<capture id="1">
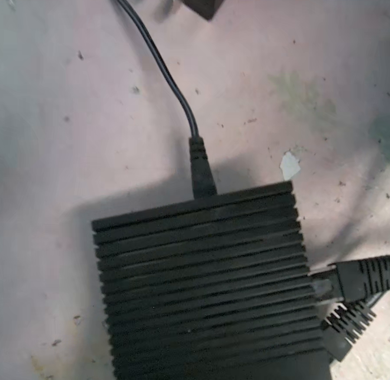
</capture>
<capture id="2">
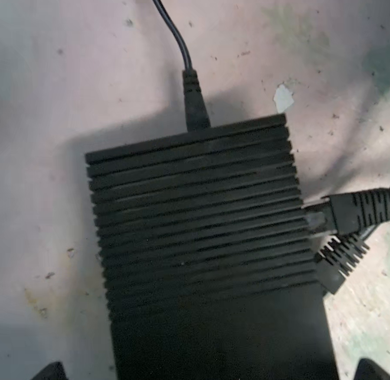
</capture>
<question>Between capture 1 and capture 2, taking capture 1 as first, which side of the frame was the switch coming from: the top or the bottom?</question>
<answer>The bottom.</answer>
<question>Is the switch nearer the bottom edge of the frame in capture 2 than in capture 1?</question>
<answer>No.</answer>
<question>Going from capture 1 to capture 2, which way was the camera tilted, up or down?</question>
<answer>Down.</answer>
